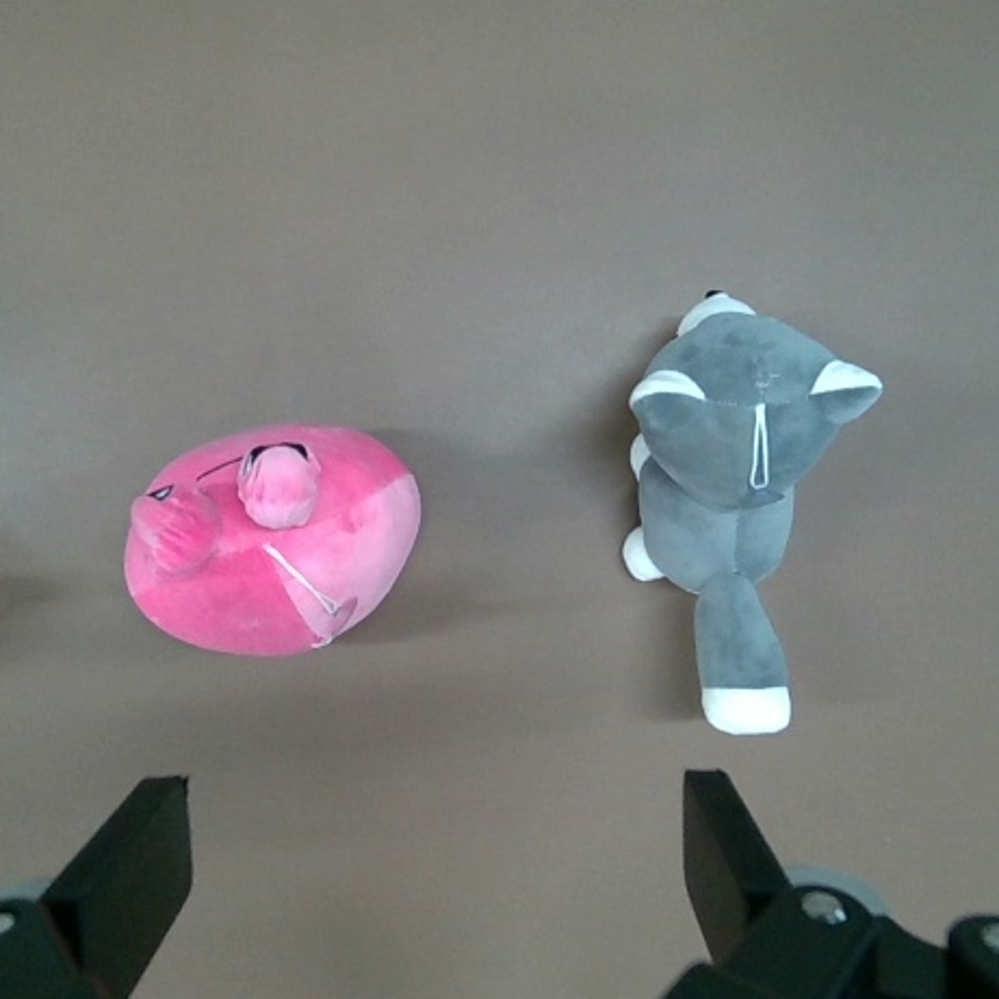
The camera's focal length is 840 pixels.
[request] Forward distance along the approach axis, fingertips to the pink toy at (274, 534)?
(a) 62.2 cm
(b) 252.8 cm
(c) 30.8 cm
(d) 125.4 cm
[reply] (c)
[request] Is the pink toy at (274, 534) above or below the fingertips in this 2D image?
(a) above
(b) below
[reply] (a)
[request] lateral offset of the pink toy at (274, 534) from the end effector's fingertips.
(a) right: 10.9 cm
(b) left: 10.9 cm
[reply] (b)
